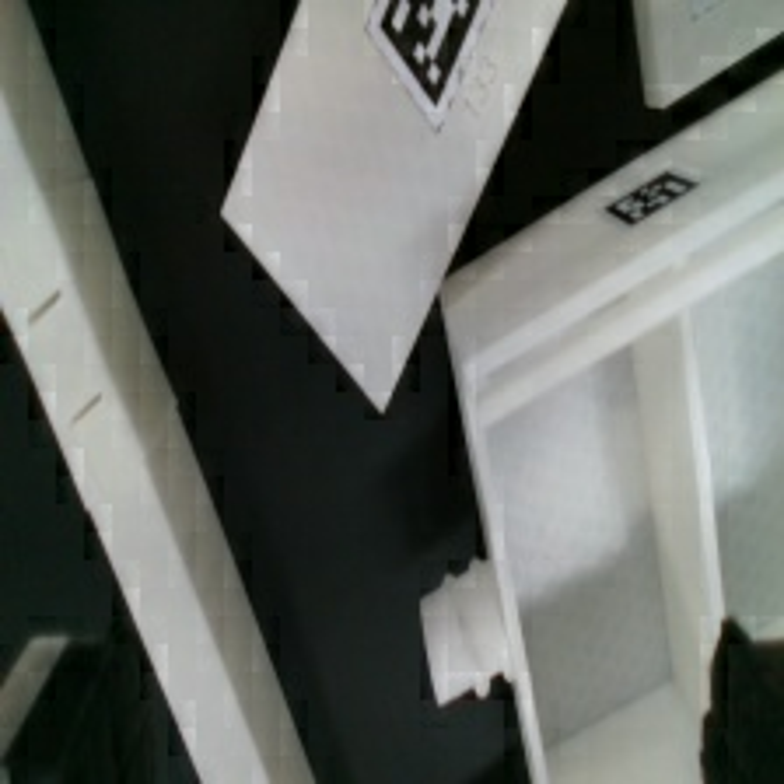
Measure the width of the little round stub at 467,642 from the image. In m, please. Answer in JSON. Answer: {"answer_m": 0.024}
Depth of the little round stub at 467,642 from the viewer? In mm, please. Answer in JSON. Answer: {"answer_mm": 178}
